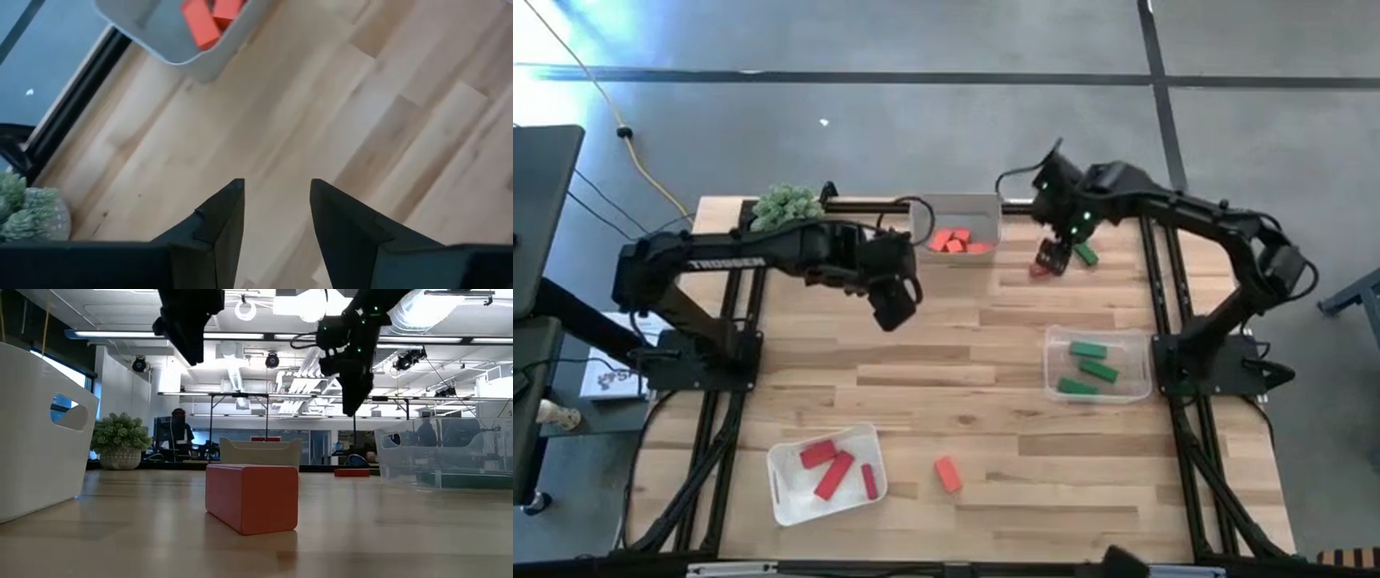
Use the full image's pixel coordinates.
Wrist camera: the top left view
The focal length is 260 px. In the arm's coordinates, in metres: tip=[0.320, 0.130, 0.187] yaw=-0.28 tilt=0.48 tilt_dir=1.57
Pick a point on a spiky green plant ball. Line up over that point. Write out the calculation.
Spiky green plant ball: pixel (24, 213)
Where the gripper would land: (291, 181)
Error right in the image ≈ -0.247 m
Error up in the image ≈ -0.026 m
Image right, in the arm's axes = (cos(yaw), sin(yaw)) = (cos(-0.28), sin(-0.28)) = (0.961, -0.276)
Image up, in the arm's axes = (-sin(yaw), cos(yaw)) = (0.276, 0.961)
Move = error right * image right + error up * image up = -0.247 * (0.961, -0.276) + (-0.026) * (0.276, 0.961) = (-0.245, 0.043) m
Target = tip + move = (0.320, 0.130) + (-0.245, 0.043) = (0.075, 0.173) m
Distance to move = sqrt((-0.245)^2 + 0.043^2) = 0.249 m
Lined up to begin with (within 0.02 m)? 0.249 >= 0.02, so no
